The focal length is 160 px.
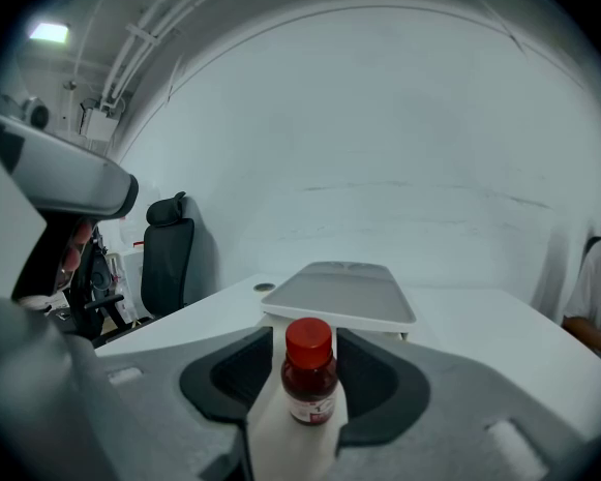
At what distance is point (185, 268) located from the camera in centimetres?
63.8

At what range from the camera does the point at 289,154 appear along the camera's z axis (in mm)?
523

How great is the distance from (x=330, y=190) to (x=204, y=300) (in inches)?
19.53

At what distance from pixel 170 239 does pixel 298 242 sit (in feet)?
2.214

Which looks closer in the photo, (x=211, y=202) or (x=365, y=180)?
(x=365, y=180)

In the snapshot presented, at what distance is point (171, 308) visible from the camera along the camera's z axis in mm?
616

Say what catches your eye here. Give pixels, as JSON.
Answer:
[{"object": "bottle", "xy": [309, 376]}]

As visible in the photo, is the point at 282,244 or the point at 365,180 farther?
the point at 282,244

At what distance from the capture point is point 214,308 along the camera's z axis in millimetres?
334

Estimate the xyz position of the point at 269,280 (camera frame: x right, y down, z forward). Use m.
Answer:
(-0.109, 0.141, 0.531)

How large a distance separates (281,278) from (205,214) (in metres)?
0.507

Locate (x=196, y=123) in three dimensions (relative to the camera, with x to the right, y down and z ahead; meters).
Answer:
(-0.599, -0.678, 0.691)

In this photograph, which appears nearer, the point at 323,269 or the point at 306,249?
the point at 323,269

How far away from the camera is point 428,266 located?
398 mm

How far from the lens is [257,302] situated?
375 millimetres

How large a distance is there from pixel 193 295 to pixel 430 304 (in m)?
1.142

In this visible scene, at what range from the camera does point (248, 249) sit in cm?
63.0

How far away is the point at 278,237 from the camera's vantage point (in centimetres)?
57.4
